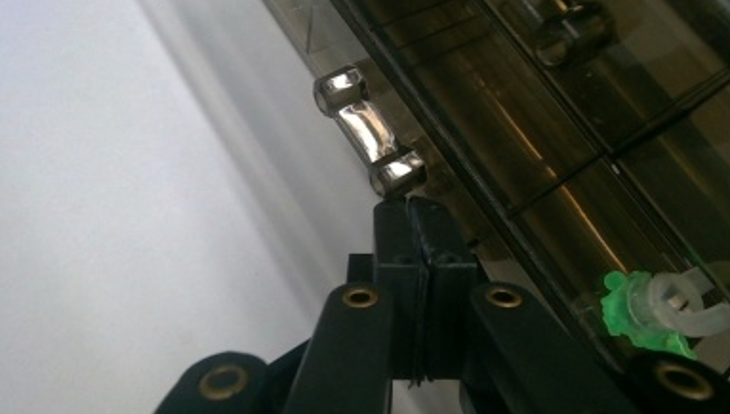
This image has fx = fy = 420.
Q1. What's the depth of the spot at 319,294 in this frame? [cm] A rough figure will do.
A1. 14 centimetres

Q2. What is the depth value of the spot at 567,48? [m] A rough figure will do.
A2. 0.07 metres

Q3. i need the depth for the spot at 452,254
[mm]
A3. 74 millimetres

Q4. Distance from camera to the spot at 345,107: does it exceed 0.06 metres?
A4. yes

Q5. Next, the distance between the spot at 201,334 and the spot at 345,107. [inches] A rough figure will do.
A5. 3 inches

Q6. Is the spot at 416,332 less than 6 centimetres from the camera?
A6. no

